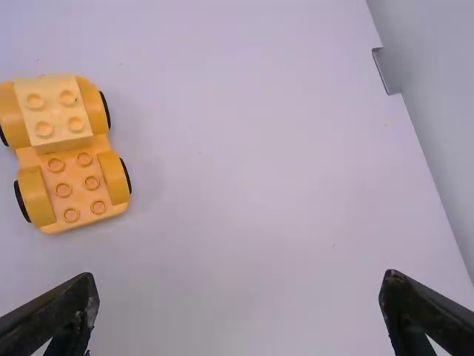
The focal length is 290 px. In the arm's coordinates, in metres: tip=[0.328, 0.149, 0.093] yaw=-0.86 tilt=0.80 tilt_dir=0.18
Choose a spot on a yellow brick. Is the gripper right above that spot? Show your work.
Yellow brick: pixel (56, 111)
Going straight down, the gripper lands at: (156, 266)
Error right in the picture ≈ -0.069 m
Error up in the picture ≈ 0.088 m
Picture right, in the arm's axes = (cos(yaw), sin(yaw)) = (cos(-0.86), sin(-0.86)) = (0.652, -0.758)
Picture up, in the arm's axes = (-sin(yaw), cos(yaw)) = (0.758, 0.652)
Move = error right × picture right + error up × picture up = -0.069 × (0.652, -0.758) + 0.088 × (0.758, 0.652) = (0.022, 0.110) m
New position = tip + move = (0.328, 0.149) + (0.022, 0.110) = (0.350, 0.259) m
Length of the move = √(0.022² + 0.110²) = 0.112 m
Lined up (within 0.02 m)? 0.112 ≥ 0.02, so no
